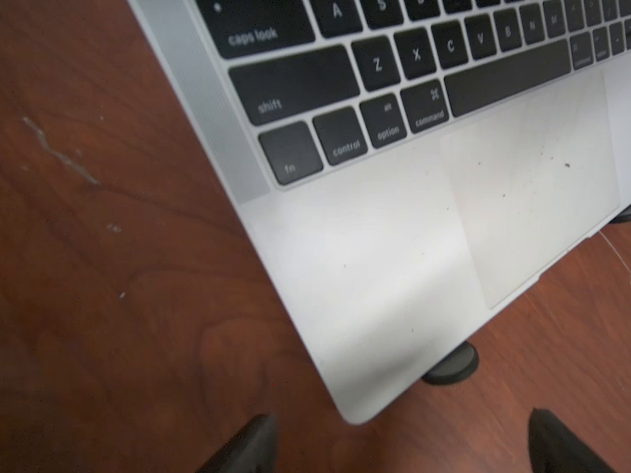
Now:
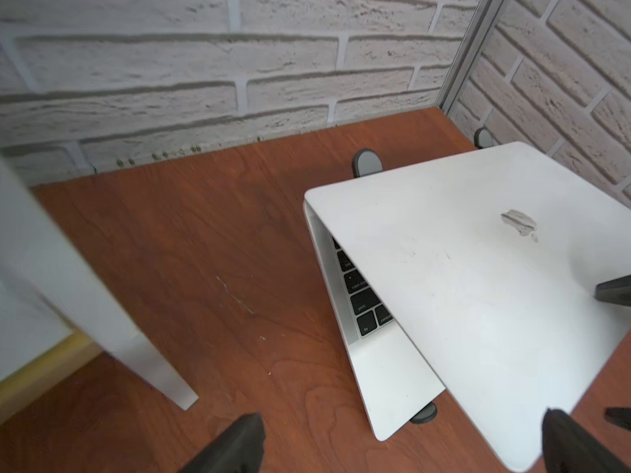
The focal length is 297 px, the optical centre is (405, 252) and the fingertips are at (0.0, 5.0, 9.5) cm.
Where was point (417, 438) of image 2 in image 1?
[440, 413]
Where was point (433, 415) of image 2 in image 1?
[471, 367]
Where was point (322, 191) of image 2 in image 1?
out of view
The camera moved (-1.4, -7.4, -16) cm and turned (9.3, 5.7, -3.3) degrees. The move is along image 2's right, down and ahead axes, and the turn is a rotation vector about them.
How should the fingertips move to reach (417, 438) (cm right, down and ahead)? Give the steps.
In image 1: (440, 413)
Lens distortion: small, but non-square pixels can throw off triangulation
Estimated depth: about 29.2 cm
Right of the camera: about 1.2 cm
Down from the camera: about 17.1 cm
Offset = (right, down, depth) - fingertips = (1.2, 17.1, 29.2) - (0.0, 5.0, 9.5) = (1.2, 12.1, 19.7) cm
Between the fingers? no
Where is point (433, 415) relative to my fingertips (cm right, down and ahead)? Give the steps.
In image 1: (471, 367)
Lens distortion: small, but non-square pixels can throw off triangulation
Estimated depth: about 29.4 cm
Right of the camera: about 2.8 cm
Down from the camera: about 15.1 cm
Offset = (right, down, depth) - fingertips = (2.8, 15.1, 29.4) - (0.0, 5.0, 9.5) = (2.8, 10.1, 19.9) cm
Between the fingers? no
